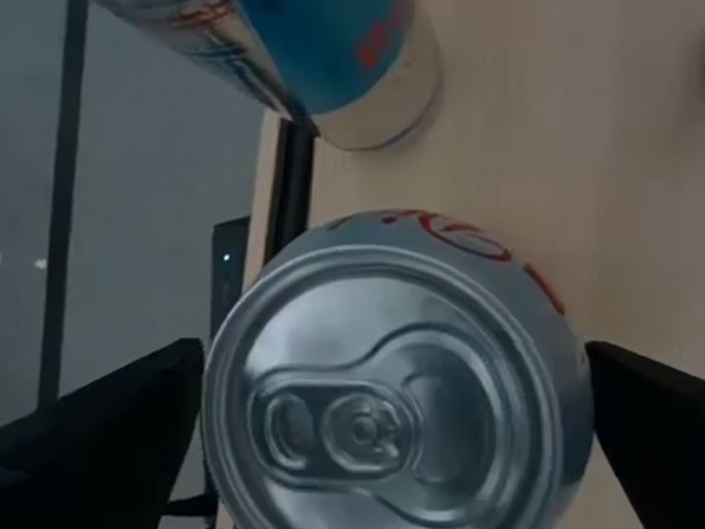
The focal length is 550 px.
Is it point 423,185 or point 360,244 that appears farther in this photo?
point 423,185

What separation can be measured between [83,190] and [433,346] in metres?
1.50

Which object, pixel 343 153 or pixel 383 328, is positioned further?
pixel 343 153

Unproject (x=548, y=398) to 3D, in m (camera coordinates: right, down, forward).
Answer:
(0.032, 0.022, 0.088)

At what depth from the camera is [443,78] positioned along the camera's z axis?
187 mm

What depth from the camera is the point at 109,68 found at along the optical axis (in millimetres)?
1367

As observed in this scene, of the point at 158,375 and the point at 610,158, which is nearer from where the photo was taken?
the point at 158,375

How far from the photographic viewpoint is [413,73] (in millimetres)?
151

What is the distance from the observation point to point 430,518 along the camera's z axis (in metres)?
0.09

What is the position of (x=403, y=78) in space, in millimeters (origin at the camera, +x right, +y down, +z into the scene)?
(14, -49, 145)

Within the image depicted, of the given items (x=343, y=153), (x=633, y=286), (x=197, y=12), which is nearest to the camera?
(x=197, y=12)

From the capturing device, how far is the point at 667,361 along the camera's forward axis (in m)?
0.17

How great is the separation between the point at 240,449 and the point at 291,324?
0.03 metres

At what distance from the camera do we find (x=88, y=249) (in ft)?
4.59

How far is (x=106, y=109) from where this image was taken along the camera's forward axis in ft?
4.50

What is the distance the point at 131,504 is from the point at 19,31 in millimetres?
1764

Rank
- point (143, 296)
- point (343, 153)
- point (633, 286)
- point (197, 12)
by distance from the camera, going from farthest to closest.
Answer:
point (143, 296), point (343, 153), point (633, 286), point (197, 12)

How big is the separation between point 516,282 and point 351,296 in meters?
0.03

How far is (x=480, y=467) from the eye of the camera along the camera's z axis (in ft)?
0.29

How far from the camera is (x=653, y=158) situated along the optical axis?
0.555ft

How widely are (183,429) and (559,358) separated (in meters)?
0.07

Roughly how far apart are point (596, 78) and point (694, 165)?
0.04 meters

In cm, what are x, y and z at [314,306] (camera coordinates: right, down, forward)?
(-0.7, 0.7, 9.6)
